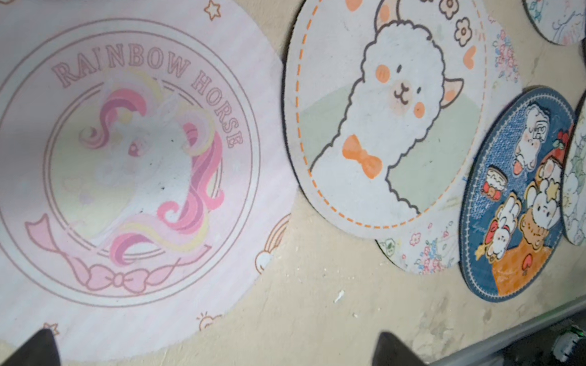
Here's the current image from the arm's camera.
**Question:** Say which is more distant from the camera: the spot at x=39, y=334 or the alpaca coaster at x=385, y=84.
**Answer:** Farther: the alpaca coaster at x=385, y=84

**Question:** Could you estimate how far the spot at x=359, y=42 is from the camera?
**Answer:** Depth: 21 centimetres.

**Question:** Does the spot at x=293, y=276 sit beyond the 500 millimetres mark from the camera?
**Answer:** No

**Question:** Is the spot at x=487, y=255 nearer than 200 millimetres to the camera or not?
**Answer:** No

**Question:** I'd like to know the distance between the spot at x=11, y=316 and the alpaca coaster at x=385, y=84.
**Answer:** Just about 23 centimetres.

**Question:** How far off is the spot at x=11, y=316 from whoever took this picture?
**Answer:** That's 13 centimetres.

